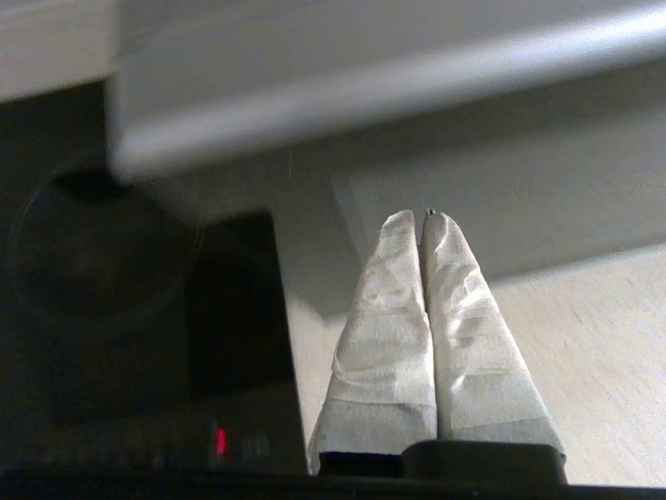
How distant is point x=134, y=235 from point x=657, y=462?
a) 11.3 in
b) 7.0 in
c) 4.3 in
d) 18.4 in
d
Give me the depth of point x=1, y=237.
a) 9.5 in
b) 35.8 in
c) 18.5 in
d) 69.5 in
c
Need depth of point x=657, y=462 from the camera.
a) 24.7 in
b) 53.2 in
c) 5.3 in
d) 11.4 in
d
